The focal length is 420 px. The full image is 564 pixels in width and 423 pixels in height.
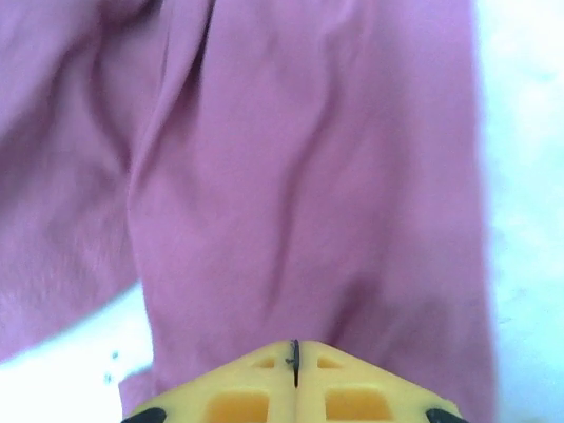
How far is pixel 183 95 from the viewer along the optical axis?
0.21 meters

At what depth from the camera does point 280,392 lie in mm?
69

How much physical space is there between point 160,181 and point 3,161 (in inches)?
2.99

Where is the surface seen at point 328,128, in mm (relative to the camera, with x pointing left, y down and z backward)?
(-23, -41, -201)

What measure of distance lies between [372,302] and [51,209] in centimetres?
14.9

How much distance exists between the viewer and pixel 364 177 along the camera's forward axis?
0.19 m

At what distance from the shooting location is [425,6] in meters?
0.23

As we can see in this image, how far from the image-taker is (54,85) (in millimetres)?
214

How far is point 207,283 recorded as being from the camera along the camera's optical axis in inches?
6.95

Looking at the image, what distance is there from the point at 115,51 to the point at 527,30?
22.5cm

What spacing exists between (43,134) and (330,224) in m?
0.15

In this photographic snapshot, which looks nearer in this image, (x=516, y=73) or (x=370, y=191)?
(x=370, y=191)

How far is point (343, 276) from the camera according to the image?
175 mm

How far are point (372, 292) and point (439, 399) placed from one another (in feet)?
0.35

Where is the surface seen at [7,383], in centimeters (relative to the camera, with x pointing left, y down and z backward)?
(10.7, 6.7, -16.5)

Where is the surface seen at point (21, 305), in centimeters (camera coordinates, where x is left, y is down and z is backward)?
(10.9, 3.9, -17.6)

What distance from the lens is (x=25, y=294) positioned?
0.18m

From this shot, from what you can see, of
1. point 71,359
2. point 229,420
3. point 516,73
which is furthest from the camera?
point 516,73

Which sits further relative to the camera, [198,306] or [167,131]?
[167,131]

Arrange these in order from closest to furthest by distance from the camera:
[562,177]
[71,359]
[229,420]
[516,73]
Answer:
1. [229,420]
2. [71,359]
3. [562,177]
4. [516,73]

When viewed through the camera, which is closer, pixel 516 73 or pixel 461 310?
pixel 461 310

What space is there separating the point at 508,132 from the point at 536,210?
0.135 feet

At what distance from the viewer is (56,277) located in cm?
18.0
